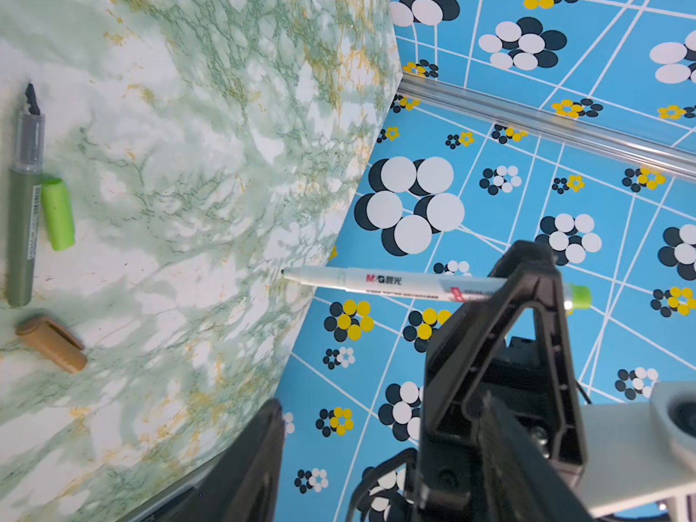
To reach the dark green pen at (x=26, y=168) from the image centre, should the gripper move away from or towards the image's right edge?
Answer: away from
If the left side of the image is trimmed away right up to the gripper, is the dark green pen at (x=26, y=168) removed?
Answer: yes
